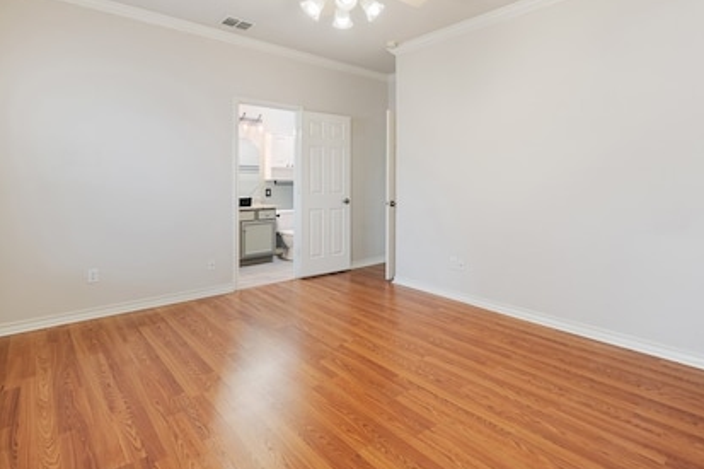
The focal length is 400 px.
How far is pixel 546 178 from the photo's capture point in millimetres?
3261

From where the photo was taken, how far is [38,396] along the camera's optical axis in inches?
107

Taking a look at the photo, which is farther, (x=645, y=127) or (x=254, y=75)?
(x=254, y=75)

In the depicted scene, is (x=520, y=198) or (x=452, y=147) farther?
(x=452, y=147)

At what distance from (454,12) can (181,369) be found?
147 inches

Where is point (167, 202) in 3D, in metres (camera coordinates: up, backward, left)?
(0.38, -4.34, 1.81)

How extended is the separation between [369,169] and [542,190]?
3.01m

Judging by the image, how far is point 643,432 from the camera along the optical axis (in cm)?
197

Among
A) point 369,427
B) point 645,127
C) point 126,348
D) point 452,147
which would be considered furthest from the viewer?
point 452,147

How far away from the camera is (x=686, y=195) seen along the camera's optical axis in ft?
8.00

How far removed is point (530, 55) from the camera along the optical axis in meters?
3.25

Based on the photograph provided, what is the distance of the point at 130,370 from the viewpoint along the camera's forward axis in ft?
9.83

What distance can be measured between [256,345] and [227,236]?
1.78 metres

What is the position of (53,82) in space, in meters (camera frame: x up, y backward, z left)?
(1.33, -3.66, 2.49)

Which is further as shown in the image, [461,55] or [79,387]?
[461,55]

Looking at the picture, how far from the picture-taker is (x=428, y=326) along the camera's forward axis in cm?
354

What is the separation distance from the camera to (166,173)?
4294mm

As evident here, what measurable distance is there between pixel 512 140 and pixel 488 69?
784mm

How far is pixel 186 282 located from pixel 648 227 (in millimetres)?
4332

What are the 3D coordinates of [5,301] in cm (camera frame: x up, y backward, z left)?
(-48, -371, 271)

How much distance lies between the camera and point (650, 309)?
2.73m

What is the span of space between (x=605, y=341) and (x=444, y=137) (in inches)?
97.4

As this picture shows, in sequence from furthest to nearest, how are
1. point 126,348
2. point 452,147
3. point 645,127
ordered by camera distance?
point 452,147
point 126,348
point 645,127
